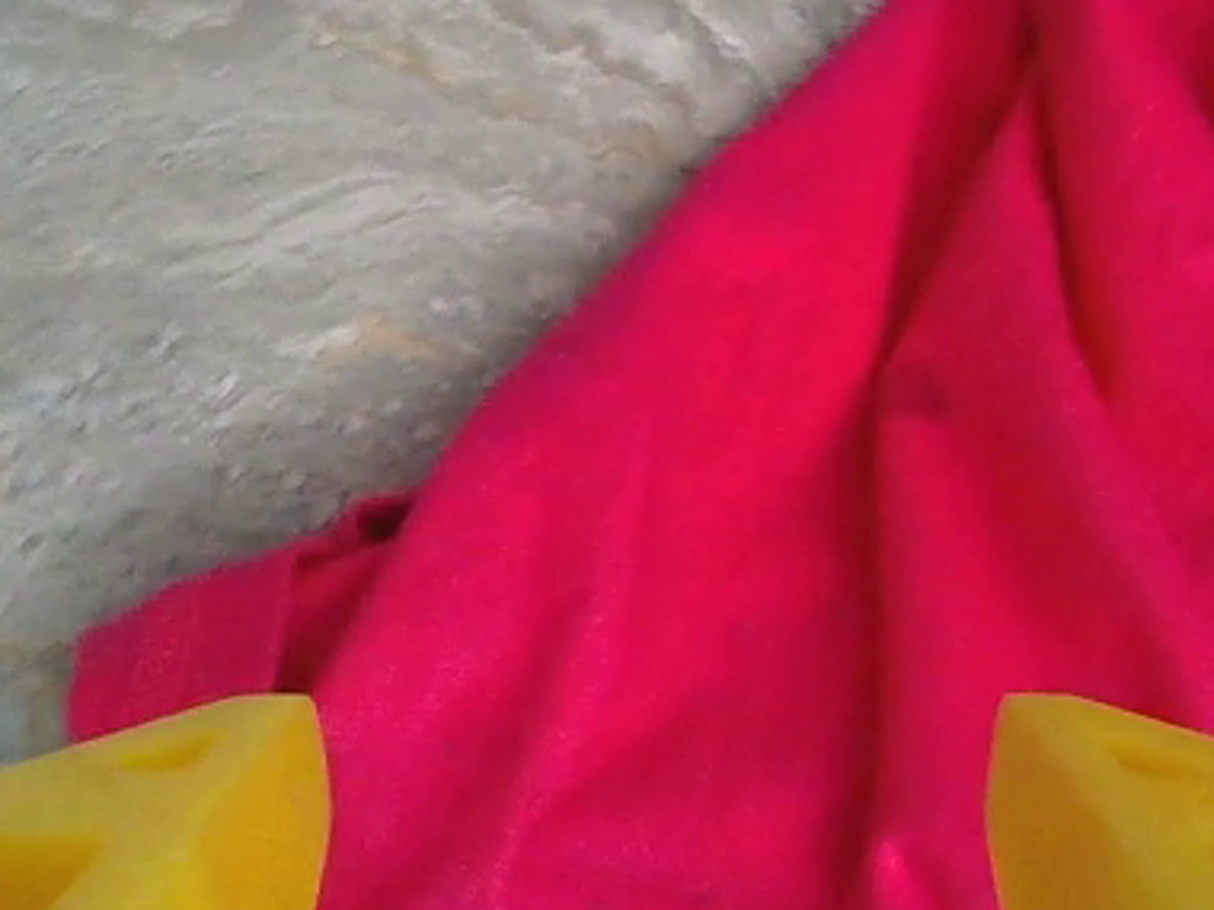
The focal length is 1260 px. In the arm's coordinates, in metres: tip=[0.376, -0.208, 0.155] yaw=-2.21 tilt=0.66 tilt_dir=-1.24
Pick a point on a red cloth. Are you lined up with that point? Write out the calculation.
Red cloth: pixel (1151, 340)
Going straight down, the gripper lands at: (376, 579)
Offset right in the picture ~ 0.144 m
Offset up in the picture ~ 0.039 m
Picture right, in the arm's axes = (cos(yaw), sin(yaw)) = (cos(-2.21), sin(-2.21)) = (-0.597, -0.803)
Picture up, in the arm's axes = (-sin(yaw), cos(yaw)) = (0.803, -0.597)
Move = offset right * picture right + offset up * picture up = 0.144 * (-0.597, -0.803) + 0.039 * (0.803, -0.597) = (-0.055, -0.139) m
Target = tip + move = (0.376, -0.208) + (-0.055, -0.139) = (0.321, -0.347) m
Distance to move = sqrt((-0.055)**2 + (-0.139)**2) = 0.149 m
Lined up (within 0.02 m)? 0.149 >= 0.02, so no
